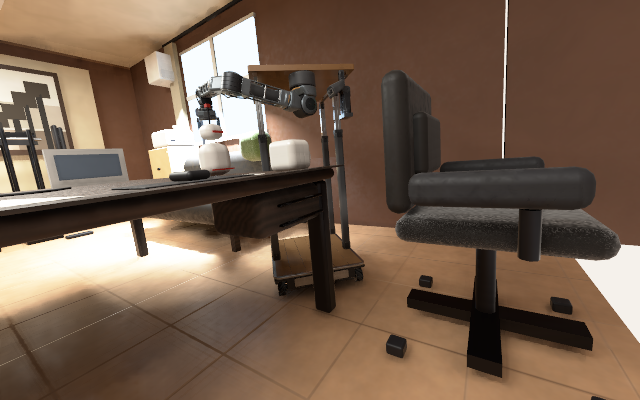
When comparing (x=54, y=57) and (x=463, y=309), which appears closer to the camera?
(x=463, y=309)

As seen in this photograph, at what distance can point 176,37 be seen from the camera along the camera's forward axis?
159.79 inches

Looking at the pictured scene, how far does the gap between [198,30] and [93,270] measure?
3.618 meters

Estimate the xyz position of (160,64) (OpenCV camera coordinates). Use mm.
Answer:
(-2562, -2176, 4106)

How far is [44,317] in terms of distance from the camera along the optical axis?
155.1 centimetres

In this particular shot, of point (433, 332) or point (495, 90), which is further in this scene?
point (495, 90)

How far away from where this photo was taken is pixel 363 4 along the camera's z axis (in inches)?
100.20

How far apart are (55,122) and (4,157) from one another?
96.8 centimetres

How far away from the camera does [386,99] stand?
926 millimetres

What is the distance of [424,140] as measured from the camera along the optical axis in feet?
3.175

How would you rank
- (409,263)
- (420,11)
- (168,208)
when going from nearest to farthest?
(168,208) < (409,263) < (420,11)

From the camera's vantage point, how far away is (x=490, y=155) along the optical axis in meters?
2.201

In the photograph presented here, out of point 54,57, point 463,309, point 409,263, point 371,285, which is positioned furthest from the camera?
point 54,57

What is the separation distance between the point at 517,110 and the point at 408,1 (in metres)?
1.368

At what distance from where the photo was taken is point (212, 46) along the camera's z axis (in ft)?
12.268

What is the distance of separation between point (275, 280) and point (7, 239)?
1.198 metres

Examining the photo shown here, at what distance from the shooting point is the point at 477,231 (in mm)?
817

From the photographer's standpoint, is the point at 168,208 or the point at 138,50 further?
the point at 138,50

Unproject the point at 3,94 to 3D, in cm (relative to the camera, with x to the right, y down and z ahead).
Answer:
(-458.5, -152.8, 370.3)

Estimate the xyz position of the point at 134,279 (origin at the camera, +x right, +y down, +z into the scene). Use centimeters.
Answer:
(-145.3, 62.3, 200.3)

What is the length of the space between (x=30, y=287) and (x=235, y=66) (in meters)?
3.203

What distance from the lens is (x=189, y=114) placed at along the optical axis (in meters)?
4.413

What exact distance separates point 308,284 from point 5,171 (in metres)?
5.197
